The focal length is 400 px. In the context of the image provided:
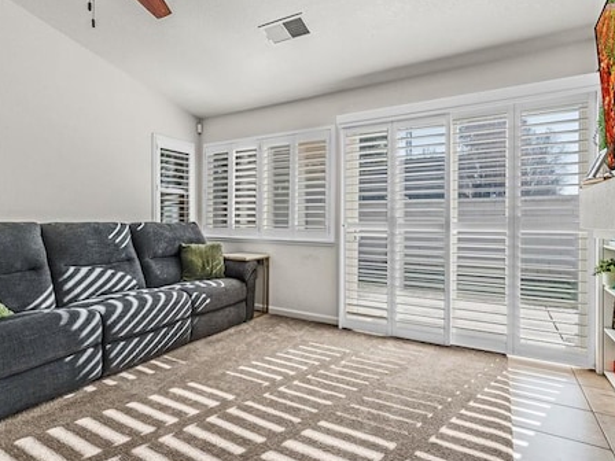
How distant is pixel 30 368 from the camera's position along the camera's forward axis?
85.5 inches

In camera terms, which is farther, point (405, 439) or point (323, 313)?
point (323, 313)

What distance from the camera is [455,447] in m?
2.01

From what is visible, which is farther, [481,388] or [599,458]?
[481,388]

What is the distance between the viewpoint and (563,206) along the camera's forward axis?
3084mm

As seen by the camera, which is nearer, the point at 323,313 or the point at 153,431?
the point at 153,431

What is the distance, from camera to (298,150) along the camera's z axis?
4.32 meters

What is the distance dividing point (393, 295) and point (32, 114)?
11.6 ft

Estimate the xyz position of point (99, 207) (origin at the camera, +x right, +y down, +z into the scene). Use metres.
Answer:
(-2.07, -0.23, 3.82)

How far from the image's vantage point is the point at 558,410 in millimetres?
2448

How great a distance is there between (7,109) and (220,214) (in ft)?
7.95

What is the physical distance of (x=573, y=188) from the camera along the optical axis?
3.05 meters

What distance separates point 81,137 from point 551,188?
3996mm

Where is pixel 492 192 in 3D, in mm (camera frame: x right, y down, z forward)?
(1452, -304, 3315)

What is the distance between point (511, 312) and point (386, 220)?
1230 millimetres

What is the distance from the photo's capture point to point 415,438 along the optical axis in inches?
81.9

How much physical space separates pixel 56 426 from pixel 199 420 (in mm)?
736

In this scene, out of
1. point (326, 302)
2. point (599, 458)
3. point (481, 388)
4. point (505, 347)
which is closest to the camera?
point (599, 458)

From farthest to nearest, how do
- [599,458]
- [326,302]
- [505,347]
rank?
[326,302], [505,347], [599,458]

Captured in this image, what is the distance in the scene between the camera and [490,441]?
2.09 meters

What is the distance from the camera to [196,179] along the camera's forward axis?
5.02 m

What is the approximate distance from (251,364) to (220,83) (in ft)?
9.20

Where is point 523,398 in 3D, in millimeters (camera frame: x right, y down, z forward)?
(1309, 1025, 2597)
